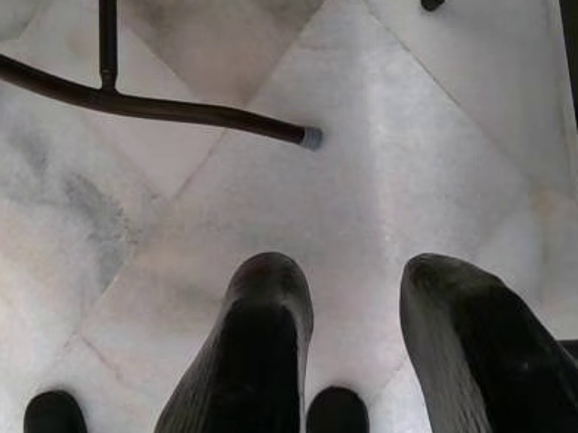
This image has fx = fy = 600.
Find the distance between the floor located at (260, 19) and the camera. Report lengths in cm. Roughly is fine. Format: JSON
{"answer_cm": 74}
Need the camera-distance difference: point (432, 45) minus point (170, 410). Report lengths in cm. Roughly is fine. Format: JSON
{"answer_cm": 63}
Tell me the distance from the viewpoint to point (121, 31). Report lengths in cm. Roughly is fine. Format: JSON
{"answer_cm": 76}
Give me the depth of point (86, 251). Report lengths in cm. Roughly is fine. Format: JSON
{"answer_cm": 70}
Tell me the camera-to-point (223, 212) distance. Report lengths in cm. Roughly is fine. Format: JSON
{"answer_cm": 69}
